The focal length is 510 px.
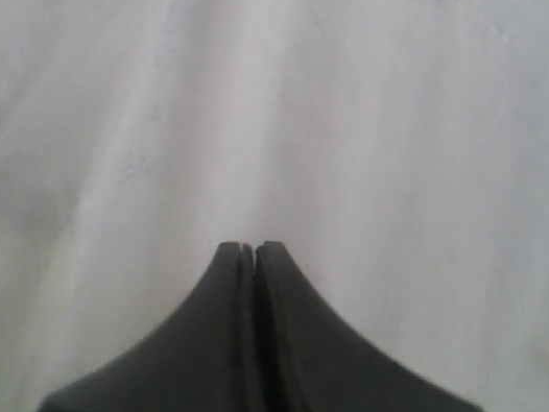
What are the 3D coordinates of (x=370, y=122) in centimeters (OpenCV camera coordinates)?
(14.3, -12.5, 76.7)

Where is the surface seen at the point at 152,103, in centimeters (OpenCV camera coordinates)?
(-15.7, -13.2, 65.2)

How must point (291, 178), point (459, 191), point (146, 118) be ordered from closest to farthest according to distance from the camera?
1. point (146, 118)
2. point (291, 178)
3. point (459, 191)

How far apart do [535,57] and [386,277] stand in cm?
44.5

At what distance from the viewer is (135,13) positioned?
2.010ft

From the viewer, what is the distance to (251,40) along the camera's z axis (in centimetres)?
67.1

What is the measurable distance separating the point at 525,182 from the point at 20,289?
2.605 ft

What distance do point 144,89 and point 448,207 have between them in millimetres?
513

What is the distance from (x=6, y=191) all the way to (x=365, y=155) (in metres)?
0.489

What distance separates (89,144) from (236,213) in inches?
8.54

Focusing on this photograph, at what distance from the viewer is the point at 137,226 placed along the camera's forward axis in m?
0.669

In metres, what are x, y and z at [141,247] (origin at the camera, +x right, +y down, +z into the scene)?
(-0.174, 0.054, 0.674)

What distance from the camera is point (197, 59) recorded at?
2.160ft

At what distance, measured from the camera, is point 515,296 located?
36.37 inches

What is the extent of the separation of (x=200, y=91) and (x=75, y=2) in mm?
183

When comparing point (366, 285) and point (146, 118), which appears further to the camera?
point (366, 285)

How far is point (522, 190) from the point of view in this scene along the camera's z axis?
0.897 m

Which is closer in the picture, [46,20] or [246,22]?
[46,20]

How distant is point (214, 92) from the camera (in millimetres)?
676

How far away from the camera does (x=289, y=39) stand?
0.686 metres

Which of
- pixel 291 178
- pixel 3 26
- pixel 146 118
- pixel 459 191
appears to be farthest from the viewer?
pixel 459 191

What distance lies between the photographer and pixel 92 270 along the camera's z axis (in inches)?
25.72

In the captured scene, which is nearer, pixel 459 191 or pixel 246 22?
pixel 246 22
